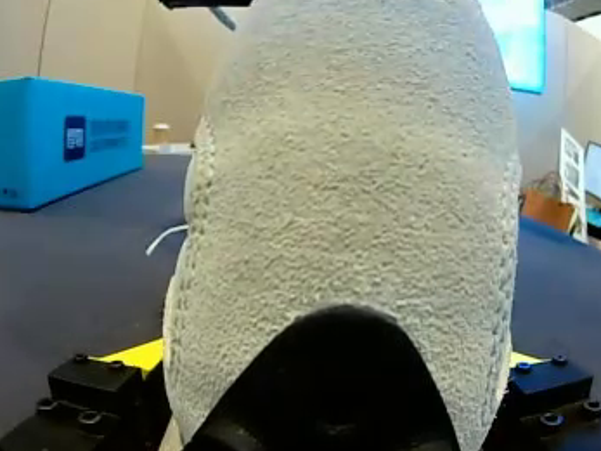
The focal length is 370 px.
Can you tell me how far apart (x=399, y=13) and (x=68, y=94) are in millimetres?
440

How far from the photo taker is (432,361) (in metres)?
0.055

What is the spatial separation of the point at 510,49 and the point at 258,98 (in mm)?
2004

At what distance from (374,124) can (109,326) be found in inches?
6.25

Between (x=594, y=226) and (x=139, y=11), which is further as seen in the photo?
(x=139, y=11)

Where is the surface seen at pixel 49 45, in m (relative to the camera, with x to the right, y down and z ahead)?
(-1.647, -1.110, 1.742)

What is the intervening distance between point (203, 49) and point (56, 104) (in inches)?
87.82

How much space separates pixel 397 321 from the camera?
5.5 cm

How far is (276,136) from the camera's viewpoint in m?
0.061

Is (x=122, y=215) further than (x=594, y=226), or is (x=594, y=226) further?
(x=594, y=226)

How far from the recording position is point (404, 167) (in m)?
0.058

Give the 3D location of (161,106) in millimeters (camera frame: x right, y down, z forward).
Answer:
(-1011, -839, 2417)

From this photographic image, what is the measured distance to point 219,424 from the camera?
0.174 ft

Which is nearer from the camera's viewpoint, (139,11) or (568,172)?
(568,172)

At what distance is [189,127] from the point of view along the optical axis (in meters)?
2.403

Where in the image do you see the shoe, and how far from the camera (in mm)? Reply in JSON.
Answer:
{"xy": [350, 160], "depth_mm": 59}

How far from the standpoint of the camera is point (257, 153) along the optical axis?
61 millimetres

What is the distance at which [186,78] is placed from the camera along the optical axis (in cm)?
233.2
